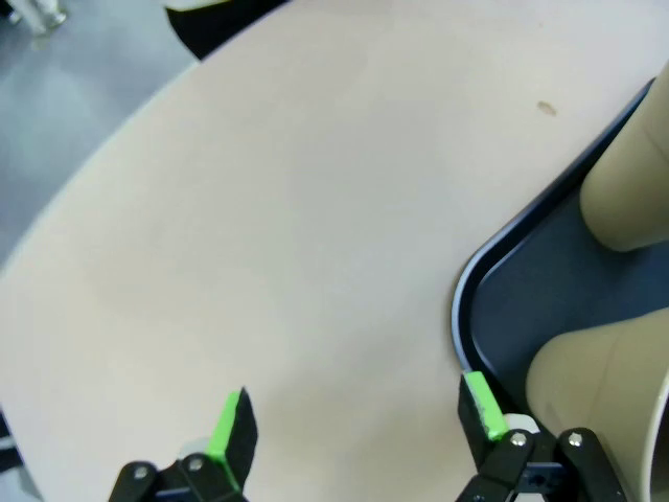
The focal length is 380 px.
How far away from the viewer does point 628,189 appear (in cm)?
16.5

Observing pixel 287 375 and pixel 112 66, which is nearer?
pixel 287 375

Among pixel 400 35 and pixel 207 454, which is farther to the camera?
pixel 400 35

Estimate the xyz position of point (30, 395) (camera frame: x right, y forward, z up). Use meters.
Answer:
(-0.317, 0.276, -0.125)

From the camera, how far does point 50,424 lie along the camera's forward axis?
268mm

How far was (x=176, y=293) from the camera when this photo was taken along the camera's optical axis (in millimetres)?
267

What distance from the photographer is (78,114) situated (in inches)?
45.09

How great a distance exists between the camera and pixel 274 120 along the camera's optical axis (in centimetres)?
27.7

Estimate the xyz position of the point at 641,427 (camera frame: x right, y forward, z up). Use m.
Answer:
(0.090, 0.081, -0.046)

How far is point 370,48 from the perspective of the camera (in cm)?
27.6

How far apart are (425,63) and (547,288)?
7.70 inches

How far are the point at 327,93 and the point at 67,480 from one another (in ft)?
1.408

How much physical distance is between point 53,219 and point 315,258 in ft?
0.917

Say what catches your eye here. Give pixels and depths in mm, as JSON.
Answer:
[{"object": "tray", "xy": [460, 303], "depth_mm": 233}, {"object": "table", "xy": [262, 209], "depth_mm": 266}]

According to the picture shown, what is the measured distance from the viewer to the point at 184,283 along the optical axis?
0.876ft

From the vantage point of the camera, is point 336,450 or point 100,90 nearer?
point 336,450

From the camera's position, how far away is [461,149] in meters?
0.252

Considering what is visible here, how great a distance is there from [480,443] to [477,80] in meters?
0.264
